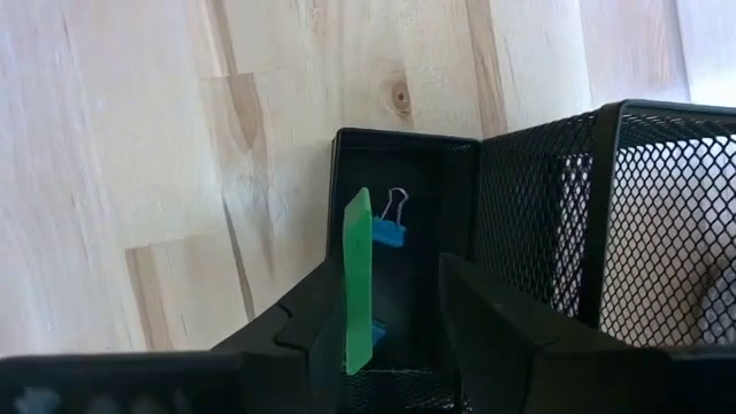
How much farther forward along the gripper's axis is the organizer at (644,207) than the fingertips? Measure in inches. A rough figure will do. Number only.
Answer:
3
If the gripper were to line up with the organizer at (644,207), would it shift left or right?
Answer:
right
